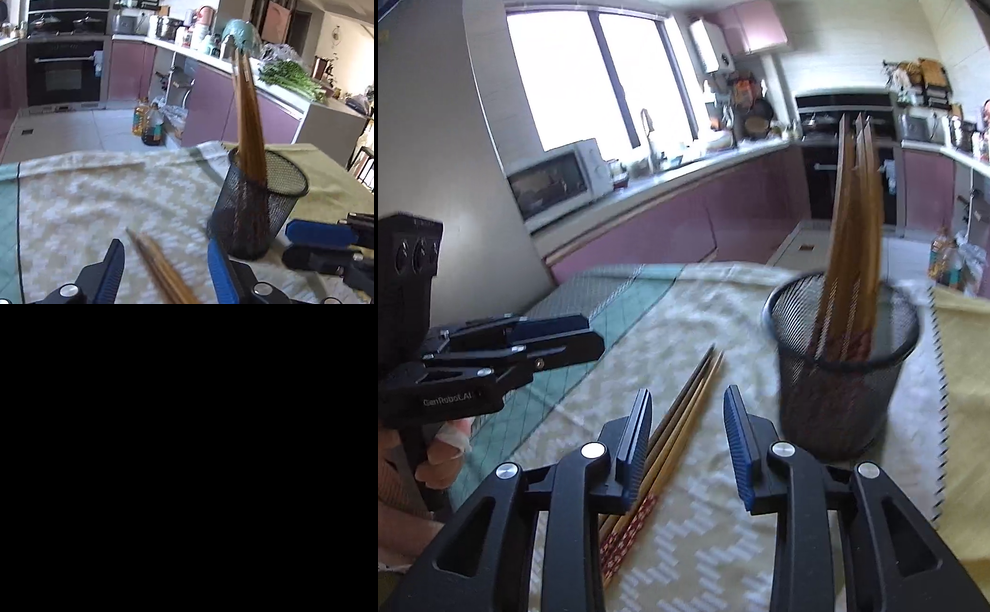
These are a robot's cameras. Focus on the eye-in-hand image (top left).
1. Find the depth of the patterned tablecloth at 69,211.
0.239 m
2. How far does the surface at 258,155 lie from the point of view of this shot?
0.247 m
3. What's the as-the-crow-flies distance from the surface at 108,127 to the oven at 65,74?
0.698 m
4. camera to the oven at 65,74 distance pls
1.978 m
5. What depth does the camera see the surface at 90,34 at?
1.929 m
6. Say which is nearer to the lens: the surface at 218,97 or the surface at 283,70.
the surface at 283,70
7. Find which of the surface at 266,238 and the surface at 108,127 lies farther from the camera.
the surface at 108,127
